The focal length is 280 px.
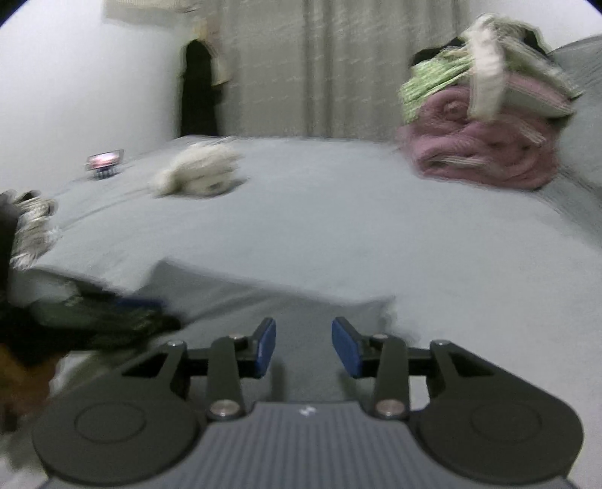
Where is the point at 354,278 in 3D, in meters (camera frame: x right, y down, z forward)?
(0.057, 0.024, 0.332)

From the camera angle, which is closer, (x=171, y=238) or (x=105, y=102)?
(x=171, y=238)

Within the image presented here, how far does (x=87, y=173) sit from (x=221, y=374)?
61.44 inches

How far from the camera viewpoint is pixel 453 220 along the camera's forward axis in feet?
1.594

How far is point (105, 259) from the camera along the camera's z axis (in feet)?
1.223

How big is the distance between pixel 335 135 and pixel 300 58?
2.691ft

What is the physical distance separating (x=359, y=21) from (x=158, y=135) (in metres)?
2.059

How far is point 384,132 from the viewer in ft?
7.336

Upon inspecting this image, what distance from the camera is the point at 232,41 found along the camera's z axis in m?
2.095

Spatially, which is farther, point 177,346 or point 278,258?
point 278,258

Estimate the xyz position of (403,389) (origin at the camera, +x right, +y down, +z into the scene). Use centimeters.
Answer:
(2.4, 3.3, 6.1)

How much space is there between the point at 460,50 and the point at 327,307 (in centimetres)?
106.2

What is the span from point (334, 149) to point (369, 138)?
1.364 m

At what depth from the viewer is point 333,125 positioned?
2.311 meters

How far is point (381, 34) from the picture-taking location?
1750mm

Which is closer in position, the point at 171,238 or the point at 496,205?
the point at 171,238

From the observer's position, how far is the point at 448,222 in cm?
47.8

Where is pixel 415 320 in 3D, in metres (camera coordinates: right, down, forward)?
(0.111, 0.063, 0.266)

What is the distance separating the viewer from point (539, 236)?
1.385ft

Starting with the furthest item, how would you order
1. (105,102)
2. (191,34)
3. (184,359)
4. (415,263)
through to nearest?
(191,34) > (105,102) > (415,263) > (184,359)

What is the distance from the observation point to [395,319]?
27.0 cm

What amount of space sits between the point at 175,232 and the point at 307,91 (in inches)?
90.56

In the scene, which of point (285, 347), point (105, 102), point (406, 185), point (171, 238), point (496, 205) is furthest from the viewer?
point (105, 102)
